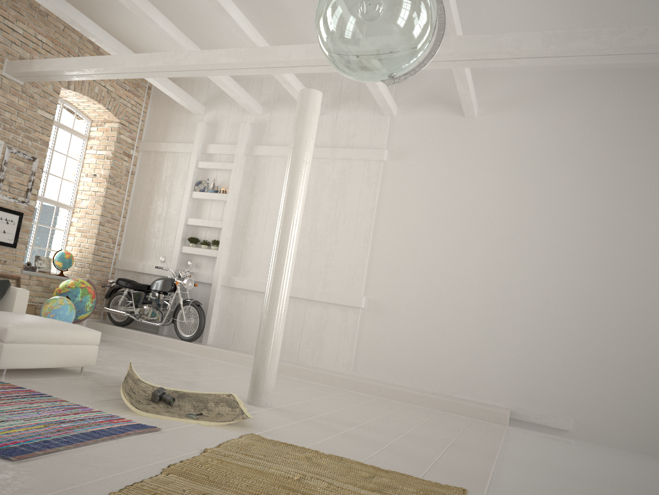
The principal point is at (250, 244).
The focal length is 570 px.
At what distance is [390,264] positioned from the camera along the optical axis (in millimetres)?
8395

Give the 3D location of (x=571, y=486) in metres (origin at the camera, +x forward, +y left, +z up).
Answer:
(4.37, -2.45, -1.84)

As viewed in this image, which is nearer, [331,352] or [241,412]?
[241,412]

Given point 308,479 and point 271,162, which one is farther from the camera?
point 271,162

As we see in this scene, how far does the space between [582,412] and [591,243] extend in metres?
2.12

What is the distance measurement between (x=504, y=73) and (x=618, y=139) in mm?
1742

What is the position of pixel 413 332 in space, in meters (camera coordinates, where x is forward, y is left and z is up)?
(8.10, -2.30, -1.24)

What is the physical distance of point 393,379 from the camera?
319 inches

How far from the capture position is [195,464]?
3.15 meters

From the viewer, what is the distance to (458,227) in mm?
8076

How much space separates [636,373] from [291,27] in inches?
244

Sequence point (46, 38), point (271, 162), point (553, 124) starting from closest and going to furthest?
point (553, 124), point (46, 38), point (271, 162)

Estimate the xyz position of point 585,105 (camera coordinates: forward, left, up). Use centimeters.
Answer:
(763, -446, 185)

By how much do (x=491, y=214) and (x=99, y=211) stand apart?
6.34 m

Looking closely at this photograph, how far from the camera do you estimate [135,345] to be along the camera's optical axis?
886 cm

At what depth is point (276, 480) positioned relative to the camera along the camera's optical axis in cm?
311

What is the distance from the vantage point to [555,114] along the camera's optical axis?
7.77 m

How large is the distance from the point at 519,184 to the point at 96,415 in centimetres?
644

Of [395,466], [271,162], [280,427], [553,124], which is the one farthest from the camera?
[271,162]

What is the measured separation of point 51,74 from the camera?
7.70 m

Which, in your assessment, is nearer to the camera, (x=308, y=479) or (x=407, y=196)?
(x=308, y=479)

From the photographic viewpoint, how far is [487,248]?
25.8 feet

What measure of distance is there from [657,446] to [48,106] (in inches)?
363
